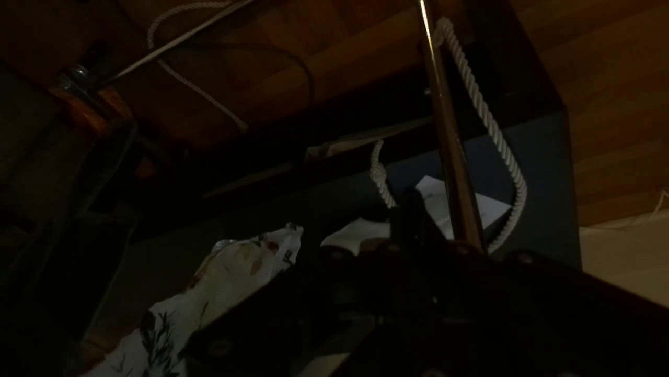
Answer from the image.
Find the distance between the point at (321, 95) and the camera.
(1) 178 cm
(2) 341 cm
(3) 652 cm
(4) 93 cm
4

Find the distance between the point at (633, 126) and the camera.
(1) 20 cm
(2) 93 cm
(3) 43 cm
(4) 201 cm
2

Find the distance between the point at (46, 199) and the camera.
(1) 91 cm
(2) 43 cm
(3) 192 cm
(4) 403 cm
1

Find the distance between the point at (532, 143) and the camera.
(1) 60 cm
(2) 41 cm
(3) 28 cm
2

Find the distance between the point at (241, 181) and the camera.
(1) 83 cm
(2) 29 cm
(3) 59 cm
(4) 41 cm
1

